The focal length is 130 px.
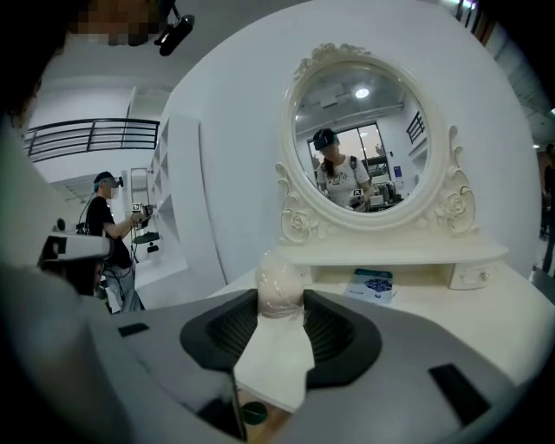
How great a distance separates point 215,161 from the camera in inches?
29.27

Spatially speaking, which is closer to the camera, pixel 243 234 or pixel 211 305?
pixel 211 305

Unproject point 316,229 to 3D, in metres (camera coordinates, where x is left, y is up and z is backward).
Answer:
(-0.127, -0.016, -0.438)

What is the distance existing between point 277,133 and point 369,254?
1.784 feet

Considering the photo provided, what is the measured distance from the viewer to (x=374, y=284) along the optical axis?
0.286 m

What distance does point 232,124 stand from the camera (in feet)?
1.985

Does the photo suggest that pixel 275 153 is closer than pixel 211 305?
No

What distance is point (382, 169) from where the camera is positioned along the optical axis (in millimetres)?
321

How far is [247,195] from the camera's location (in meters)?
0.639

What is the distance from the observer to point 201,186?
0.848 meters

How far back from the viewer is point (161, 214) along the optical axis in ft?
3.523

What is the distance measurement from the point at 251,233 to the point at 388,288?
60.4 cm

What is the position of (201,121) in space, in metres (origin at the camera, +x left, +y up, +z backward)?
(0.611, 0.805, -0.781)

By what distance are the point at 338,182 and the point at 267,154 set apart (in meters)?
0.322

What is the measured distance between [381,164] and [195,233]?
3.407 feet

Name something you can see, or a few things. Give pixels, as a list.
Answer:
- makeup sponge (279, 282)

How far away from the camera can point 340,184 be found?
39.5 centimetres

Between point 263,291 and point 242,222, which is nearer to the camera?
point 263,291
